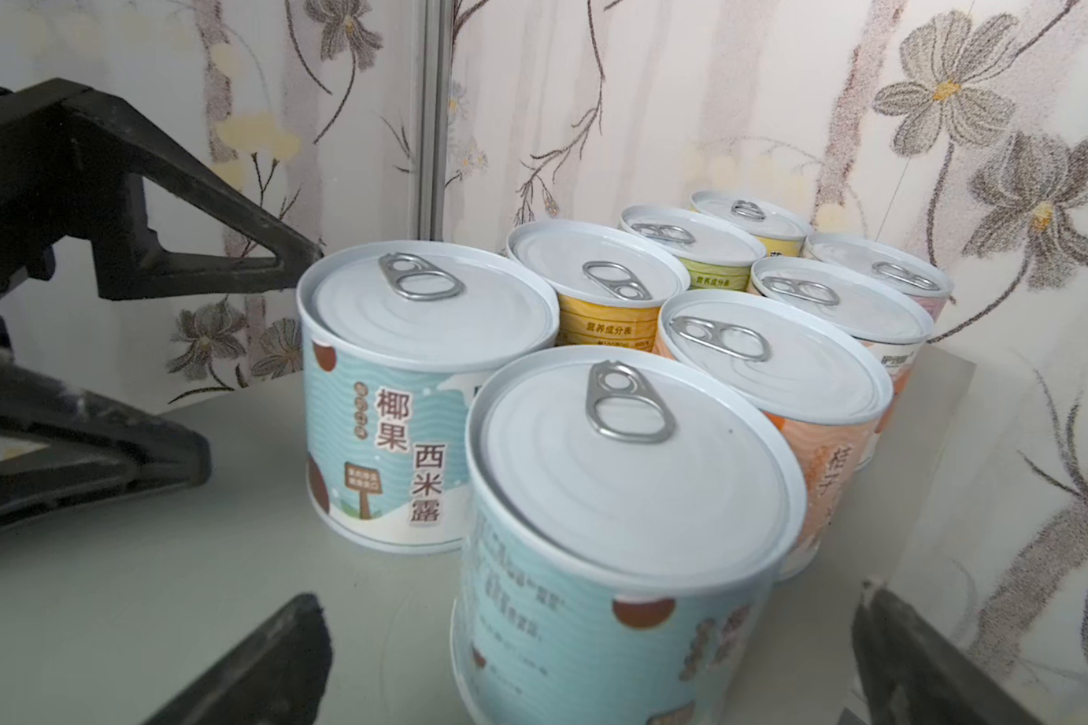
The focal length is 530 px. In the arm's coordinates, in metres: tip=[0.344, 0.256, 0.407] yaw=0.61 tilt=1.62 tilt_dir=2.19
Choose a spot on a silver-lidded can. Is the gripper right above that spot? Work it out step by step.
Silver-lidded can: at (420, 315)
Going straight down, the gripper lands at: (584, 625)
Offset right in the picture ≈ -0.050 m
Offset up in the picture ≈ 0.074 m
Picture right, in the arm's axes = (cos(yaw), sin(yaw)) = (cos(0.61), sin(0.61)) = (0.820, 0.573)
Picture up, in the arm's axes = (-sin(yaw), cos(yaw)) = (-0.573, 0.820)
Move = offset right × picture right + offset up × picture up = -0.050 × (0.820, 0.573) + 0.074 × (-0.573, 0.820) = (-0.083, 0.032) m
Target = tip + move = (0.344, 0.256) + (-0.083, 0.032) = (0.261, 0.288) m
Length of the move = √((-0.083)² + 0.032²) = 0.089 m
Lined up (within 0.02 m)? 0.089 ≥ 0.02, so no
